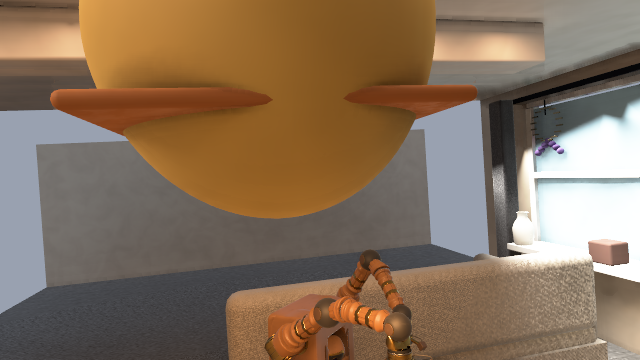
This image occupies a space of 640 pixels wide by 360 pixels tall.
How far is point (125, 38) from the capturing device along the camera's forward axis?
39.0 cm

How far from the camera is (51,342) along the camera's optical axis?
4.501 metres

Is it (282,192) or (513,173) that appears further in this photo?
(513,173)

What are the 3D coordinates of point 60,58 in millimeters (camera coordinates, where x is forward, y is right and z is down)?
(1825, -1253, -587)

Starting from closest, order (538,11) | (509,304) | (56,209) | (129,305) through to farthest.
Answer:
(538,11)
(509,304)
(129,305)
(56,209)

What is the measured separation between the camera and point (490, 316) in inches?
105.62

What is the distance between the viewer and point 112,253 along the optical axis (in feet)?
24.232

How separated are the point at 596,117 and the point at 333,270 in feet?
15.570

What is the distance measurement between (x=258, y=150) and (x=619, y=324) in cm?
445.0

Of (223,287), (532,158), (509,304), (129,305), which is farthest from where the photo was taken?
(223,287)

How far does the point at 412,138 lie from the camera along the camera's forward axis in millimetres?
8794

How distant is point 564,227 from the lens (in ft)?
13.236

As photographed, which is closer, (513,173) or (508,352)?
(508,352)

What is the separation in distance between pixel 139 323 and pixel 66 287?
3152 mm

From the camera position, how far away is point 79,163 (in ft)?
23.820

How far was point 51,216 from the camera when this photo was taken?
7154mm

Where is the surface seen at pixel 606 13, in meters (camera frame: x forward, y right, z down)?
(2.366, 1.794, -1.043)

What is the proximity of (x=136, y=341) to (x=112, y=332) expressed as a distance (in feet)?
1.822

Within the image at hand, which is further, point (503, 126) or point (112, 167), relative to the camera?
point (112, 167)

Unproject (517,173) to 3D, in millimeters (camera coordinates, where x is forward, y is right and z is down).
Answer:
(4672, 2443, -80)

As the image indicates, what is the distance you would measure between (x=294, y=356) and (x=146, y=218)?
6985mm

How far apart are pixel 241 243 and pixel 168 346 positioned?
378.6 cm

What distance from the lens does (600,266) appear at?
3267 millimetres
